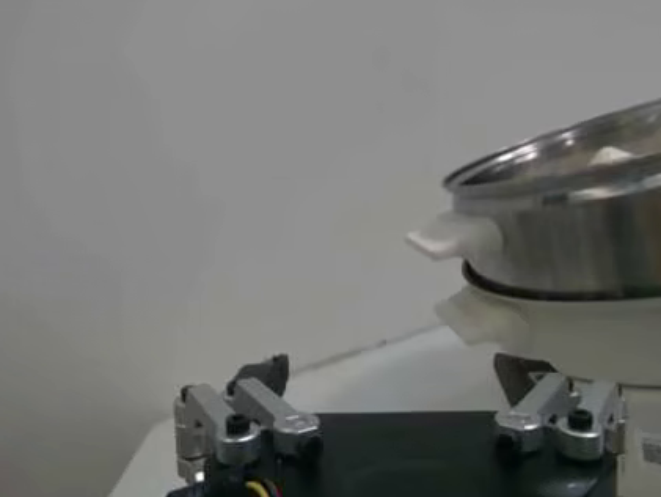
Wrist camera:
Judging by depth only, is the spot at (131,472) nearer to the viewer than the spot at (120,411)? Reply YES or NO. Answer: YES
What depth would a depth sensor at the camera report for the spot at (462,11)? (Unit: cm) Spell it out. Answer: sixty-five centimetres
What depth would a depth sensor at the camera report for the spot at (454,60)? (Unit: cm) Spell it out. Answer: sixty-six centimetres
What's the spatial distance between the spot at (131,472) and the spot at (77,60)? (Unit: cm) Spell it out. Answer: forty-eight centimetres
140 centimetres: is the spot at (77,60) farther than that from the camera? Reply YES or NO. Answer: NO
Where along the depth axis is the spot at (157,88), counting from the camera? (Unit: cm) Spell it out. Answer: sixty-three centimetres
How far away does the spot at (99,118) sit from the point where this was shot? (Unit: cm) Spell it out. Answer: sixty-three centimetres
